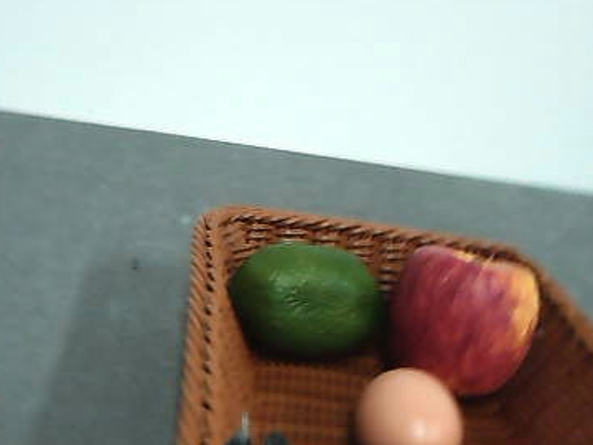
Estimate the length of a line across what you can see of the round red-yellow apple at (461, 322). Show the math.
Actual size ≈ 6.7 cm
Endpoints: (392, 307), (530, 338)
Size in pixels = sqrt((530 - 392)^2 + (338 - 307)^2) = 141 px
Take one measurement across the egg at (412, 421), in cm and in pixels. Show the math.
Actual size ≈ 4.4 cm
Endpoints: (359, 400), (460, 441)
Size in pixels = sqrt((460 - 359)^2 + (441 - 400)^2) = 109 px
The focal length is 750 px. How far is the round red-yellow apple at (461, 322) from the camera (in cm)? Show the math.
Distance = focal length * actual size / size in pixels = 750 * 6.7 / 141 = 35.6 cm
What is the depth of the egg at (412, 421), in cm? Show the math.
Distance = focal length * actual size / size in pixels = 750 * 4.4 / 109 = 30.3 cm
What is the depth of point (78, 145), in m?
0.662
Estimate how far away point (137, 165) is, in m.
0.642
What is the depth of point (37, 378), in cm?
36.1
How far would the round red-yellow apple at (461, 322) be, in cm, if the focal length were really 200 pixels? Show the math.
Distance = focal length * actual size / size in pixels = 200 * 6.7 / 141 = 9.5 cm
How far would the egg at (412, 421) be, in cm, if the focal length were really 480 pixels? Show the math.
Distance = focal length * actual size / size in pixels = 480 * 4.4 / 109 = 19.4 cm
